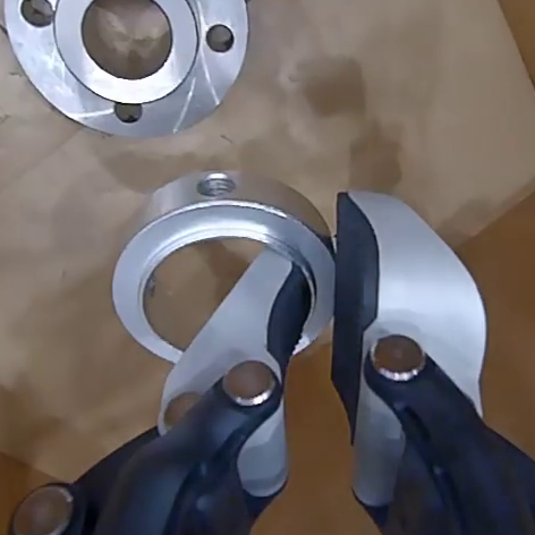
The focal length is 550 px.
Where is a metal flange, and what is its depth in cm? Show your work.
Location: (126, 27)
Edges: (5, 14), (246, 14)
Size in pixels = 246 - 5 = 241 px
Real size ~ 5.4 cm
Depth = focal length * real size / size in pixels = 550 * 5.4 / 241 = 12.3 cm
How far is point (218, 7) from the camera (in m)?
0.13
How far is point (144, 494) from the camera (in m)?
0.07
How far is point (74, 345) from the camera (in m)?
0.18
